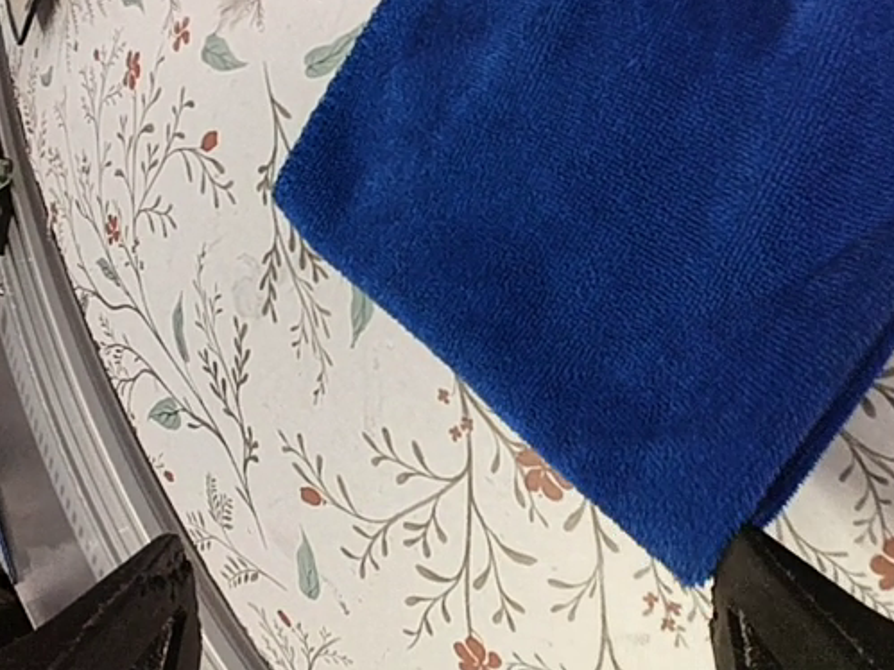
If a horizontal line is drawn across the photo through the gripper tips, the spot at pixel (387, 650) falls below it.
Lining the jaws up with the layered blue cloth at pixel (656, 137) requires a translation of 4.0cm right and 6.0cm up.
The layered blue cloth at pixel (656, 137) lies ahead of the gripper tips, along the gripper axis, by 5.0cm.
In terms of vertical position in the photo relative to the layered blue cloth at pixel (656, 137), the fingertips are further down.
